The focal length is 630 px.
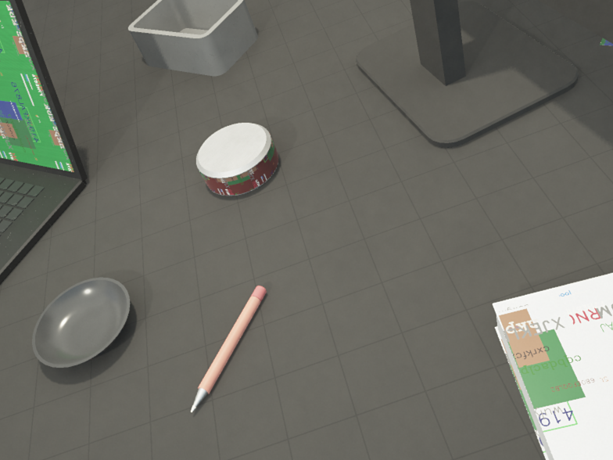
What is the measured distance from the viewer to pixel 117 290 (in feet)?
1.989

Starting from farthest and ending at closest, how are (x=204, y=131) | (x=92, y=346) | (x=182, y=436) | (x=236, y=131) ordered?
(x=204, y=131), (x=236, y=131), (x=92, y=346), (x=182, y=436)

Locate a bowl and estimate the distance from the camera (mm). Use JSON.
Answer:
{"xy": [81, 322], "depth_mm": 606}

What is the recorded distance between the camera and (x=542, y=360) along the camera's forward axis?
0.424m

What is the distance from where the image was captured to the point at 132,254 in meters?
0.656

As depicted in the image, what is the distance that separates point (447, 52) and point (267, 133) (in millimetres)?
206

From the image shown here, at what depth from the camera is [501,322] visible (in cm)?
45.1

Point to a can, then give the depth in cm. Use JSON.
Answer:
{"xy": [238, 159], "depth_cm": 65.5}

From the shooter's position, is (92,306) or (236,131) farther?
(236,131)

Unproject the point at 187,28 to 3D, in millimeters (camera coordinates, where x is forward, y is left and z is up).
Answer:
(948, 179, 302)

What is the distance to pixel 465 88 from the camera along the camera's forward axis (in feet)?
2.195

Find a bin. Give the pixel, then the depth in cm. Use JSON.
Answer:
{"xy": [195, 19], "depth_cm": 92.5}

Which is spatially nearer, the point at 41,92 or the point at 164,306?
the point at 164,306

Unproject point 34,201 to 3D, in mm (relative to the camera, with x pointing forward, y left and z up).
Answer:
(746, 322, 34)

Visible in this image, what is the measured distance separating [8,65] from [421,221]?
484 mm

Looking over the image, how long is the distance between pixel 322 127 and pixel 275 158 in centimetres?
7.2

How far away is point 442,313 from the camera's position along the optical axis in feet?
1.668

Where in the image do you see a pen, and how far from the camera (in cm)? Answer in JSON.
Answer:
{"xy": [229, 345], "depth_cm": 53.4}

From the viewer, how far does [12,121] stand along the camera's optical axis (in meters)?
0.756

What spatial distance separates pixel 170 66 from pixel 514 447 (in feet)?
2.215

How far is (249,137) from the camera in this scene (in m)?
0.674
